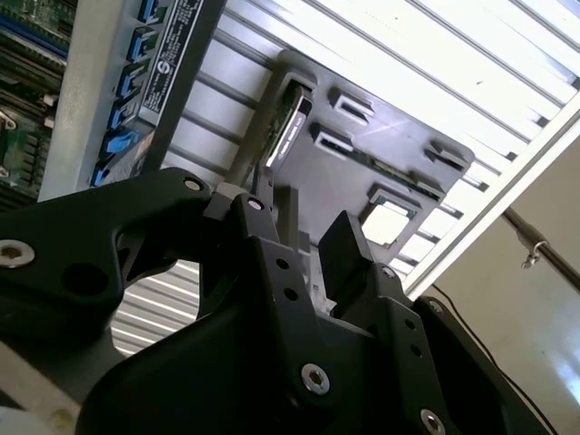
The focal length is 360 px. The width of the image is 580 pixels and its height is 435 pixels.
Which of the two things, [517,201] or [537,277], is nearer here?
[517,201]

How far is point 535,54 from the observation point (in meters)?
0.316

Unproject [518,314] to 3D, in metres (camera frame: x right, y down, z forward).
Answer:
(1.082, 0.462, 1.671)

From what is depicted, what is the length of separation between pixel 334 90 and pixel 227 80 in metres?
0.098

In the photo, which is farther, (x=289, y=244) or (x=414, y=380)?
(x=289, y=244)

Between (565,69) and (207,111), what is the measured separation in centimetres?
33.2

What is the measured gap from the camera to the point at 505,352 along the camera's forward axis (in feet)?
5.926

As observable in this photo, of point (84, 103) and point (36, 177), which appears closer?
point (84, 103)

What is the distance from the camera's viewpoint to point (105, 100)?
178 mm

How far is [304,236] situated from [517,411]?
32.0 centimetres

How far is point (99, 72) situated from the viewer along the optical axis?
6.41 inches

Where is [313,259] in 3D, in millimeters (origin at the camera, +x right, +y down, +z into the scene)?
(26, 46, 387)

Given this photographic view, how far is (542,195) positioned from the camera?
1.323 m

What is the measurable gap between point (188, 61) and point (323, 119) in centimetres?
13.0

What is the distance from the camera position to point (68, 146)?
0.595 ft

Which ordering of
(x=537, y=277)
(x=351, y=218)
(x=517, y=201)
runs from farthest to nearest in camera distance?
(x=537, y=277), (x=517, y=201), (x=351, y=218)

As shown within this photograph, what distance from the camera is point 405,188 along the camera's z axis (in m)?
0.373

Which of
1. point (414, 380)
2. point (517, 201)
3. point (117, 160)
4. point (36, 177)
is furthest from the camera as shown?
point (517, 201)

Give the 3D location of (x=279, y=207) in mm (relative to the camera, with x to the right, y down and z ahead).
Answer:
(-10, -9, 369)

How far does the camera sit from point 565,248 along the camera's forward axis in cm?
146.0

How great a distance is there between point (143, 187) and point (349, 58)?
0.275m

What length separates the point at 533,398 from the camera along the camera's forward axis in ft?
6.615
